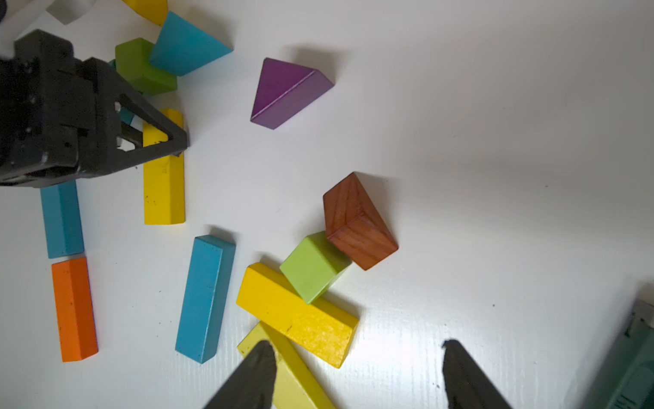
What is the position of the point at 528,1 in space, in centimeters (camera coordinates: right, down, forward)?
(12.1, -11.3, 15.9)

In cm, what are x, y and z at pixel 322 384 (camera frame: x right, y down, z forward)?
(-0.2, 12.1, 21.4)

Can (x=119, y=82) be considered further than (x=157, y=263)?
No

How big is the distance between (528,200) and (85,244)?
38.6 centimetres

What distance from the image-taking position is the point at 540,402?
161 mm

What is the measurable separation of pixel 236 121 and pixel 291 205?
0.261 feet

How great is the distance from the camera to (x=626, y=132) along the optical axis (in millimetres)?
142

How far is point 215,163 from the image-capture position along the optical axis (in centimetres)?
24.6

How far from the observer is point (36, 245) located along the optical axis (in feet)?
1.10

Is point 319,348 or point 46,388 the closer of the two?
point 319,348

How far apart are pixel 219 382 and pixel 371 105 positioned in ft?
0.78

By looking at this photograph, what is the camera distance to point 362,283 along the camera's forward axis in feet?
0.66

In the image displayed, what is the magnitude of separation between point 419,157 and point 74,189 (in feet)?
1.11

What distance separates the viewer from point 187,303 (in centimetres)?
24.4

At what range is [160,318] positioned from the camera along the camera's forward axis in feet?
0.89

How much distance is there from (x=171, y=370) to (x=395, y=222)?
23.0 cm

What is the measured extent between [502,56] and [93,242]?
0.38 m

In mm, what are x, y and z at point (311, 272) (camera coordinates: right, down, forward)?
(-8, 40, 186)

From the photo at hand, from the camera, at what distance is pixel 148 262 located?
27.6 cm

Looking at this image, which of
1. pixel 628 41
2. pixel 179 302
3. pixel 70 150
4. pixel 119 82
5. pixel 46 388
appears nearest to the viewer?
pixel 628 41

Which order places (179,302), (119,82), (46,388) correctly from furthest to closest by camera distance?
(46,388) > (179,302) > (119,82)

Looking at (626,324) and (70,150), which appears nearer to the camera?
(626,324)

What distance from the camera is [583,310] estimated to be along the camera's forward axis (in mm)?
151
